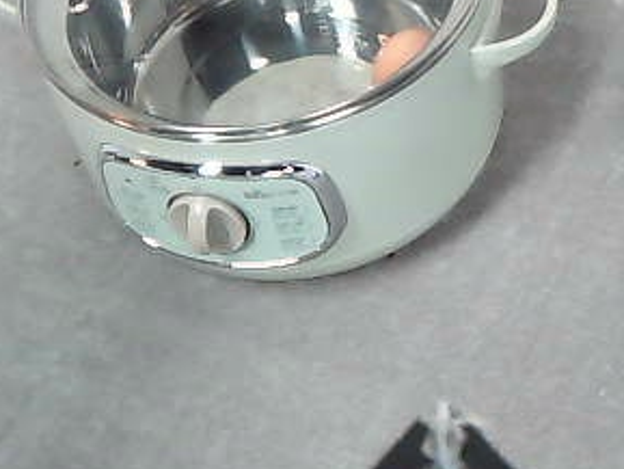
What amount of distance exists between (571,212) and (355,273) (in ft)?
0.426

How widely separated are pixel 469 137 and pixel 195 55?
19.4 centimetres

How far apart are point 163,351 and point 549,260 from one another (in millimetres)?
219

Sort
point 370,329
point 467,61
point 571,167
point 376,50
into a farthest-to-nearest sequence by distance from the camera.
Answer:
point 376,50
point 571,167
point 370,329
point 467,61

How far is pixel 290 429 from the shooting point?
50.5 cm

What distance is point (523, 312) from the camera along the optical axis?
51.8 centimetres

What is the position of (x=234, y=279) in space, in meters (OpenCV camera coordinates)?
(-0.044, 0.026, 0.564)

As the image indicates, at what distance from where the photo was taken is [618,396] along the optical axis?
0.480 meters

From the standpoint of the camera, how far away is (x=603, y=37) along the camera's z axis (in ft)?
2.045

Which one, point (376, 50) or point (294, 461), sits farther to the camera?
point (376, 50)

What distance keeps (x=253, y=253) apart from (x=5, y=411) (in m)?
0.158

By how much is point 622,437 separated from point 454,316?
0.112 metres

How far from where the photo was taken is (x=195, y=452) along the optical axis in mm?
508

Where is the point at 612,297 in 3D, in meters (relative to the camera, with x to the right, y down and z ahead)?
(0.163, 0.034, 0.513)

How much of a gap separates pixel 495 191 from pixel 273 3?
18.1cm

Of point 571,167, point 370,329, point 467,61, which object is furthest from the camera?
point 571,167

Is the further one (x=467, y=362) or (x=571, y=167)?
(x=571, y=167)

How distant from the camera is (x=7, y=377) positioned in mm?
553

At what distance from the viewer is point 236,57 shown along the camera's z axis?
2.064ft

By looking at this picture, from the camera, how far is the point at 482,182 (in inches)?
22.58

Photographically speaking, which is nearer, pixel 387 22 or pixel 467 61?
pixel 467 61

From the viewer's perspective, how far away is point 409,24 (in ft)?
1.926

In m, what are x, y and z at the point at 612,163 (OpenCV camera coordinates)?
(0.179, -0.043, 0.565)
